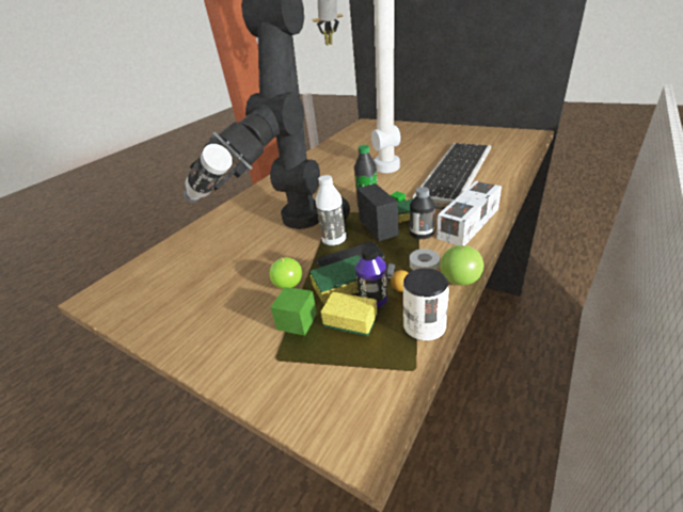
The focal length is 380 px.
Question: Of the two, the bottle at pixel 330,212 and the can at pixel 425,303, which one is farther back?
Answer: bottle

Question: Estimate depth: the surface at 393,129. [meters] Leave out the unit.
Answer: 1.202

Question: How far away from the viewer does the surface at 369,322 sit? [meters] Leave out the unit.
Answer: 0.681

Question: What's the depth to the surface at 359,271? [meters] Leave out the unit.
Answer: 0.704

Question: Determine whether the surface at 444,315 or the surface at 385,31 is closer to the camera.
Answer: surface at 444,315

Question: Of the surface at 365,192 and the surface at 121,489, which has the smaller depth?
Answer: surface at 365,192

